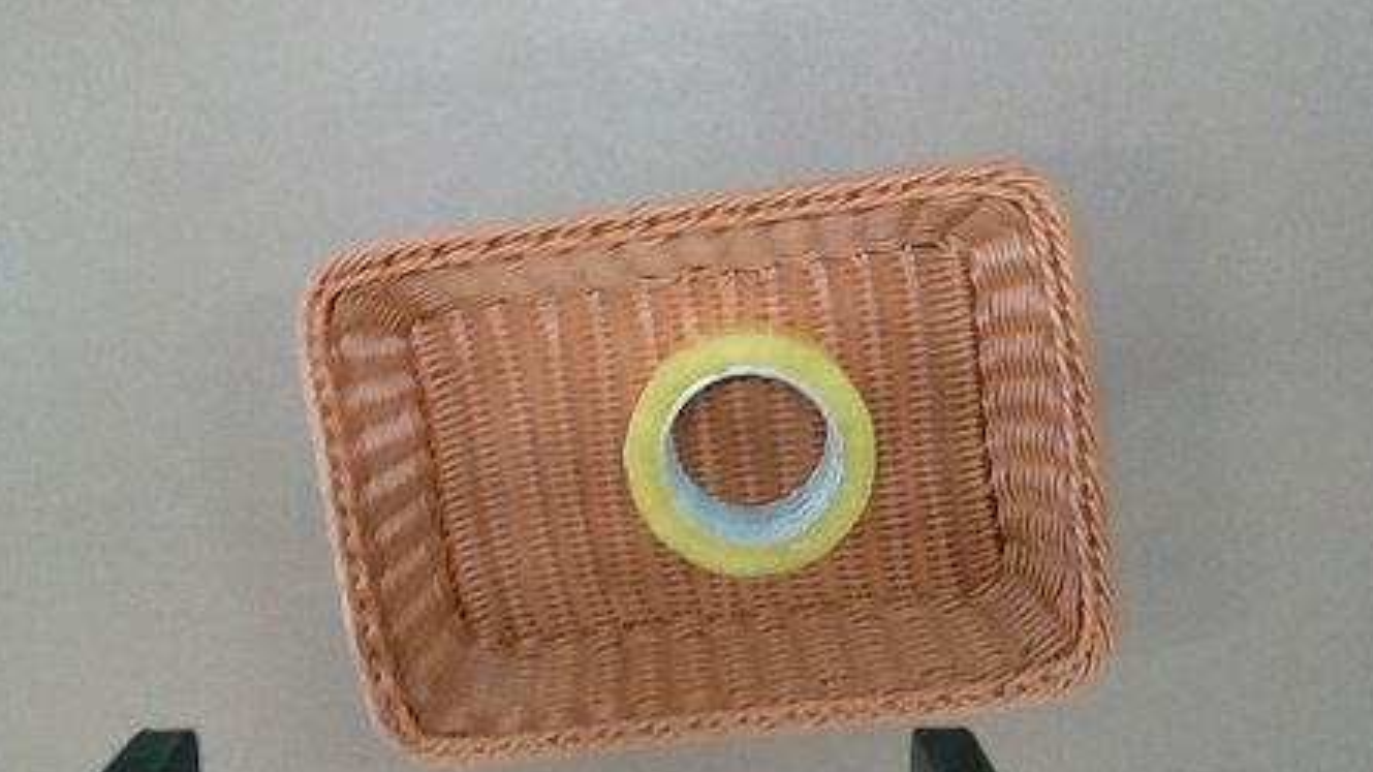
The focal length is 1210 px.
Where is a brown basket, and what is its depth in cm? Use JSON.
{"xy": [525, 627], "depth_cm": 60.4}
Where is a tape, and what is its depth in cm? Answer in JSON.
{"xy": [732, 537], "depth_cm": 55.9}
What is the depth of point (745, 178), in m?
0.572
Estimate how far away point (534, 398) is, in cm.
59.1
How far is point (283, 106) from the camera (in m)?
0.582
